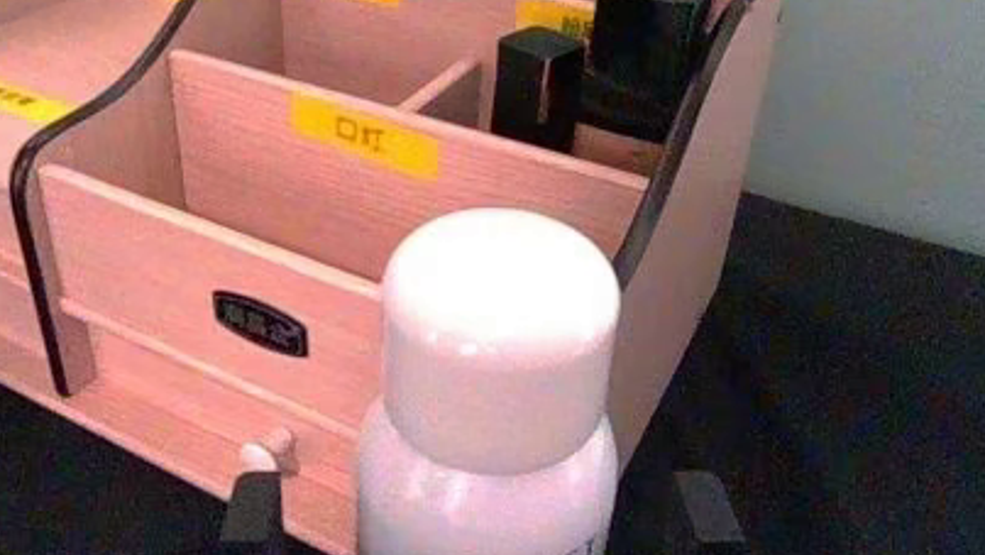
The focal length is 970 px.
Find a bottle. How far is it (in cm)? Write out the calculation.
Position in the image: (487, 480)
Endpoints: (360, 458), (617, 462)
Span in the image = √((617 - 360)² + (462 - 458)²) = 257 px
True span ≈ 4.1 cm
Distance from the camera = focal length · true span / span in the image = 970 · 4.1 / 257 = 15.5 cm
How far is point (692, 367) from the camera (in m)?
0.342
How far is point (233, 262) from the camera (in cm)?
24.5
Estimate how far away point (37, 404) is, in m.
0.318
